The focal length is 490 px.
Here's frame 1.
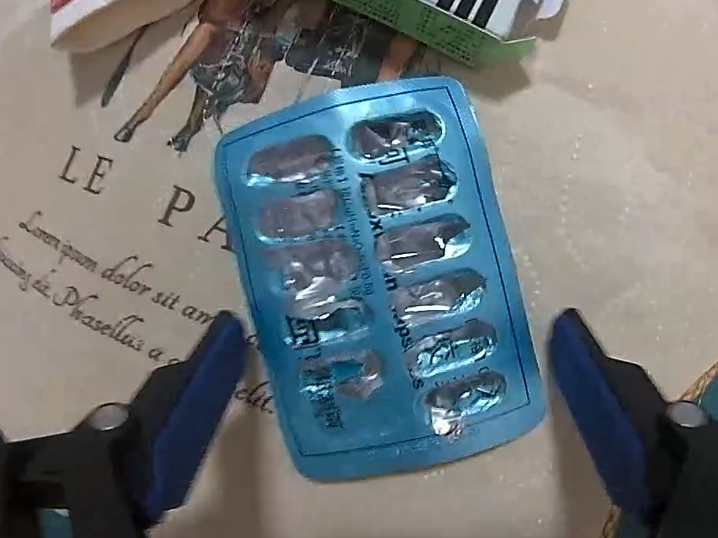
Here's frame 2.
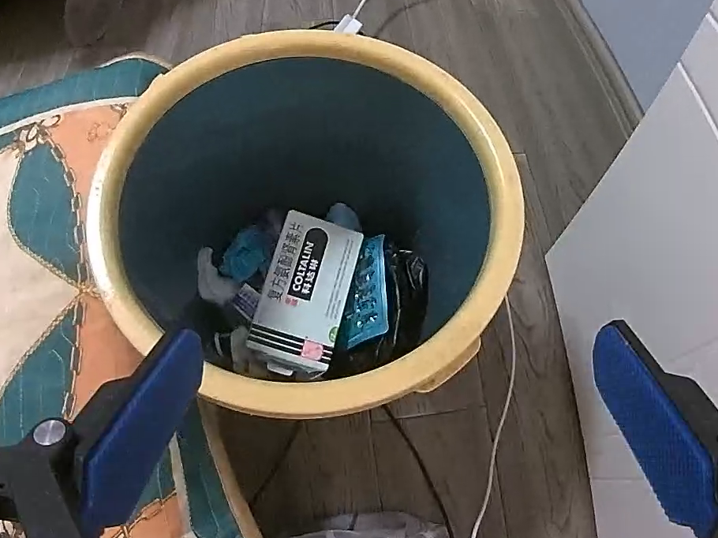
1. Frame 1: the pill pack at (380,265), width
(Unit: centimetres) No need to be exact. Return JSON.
{"result_cm": 6}
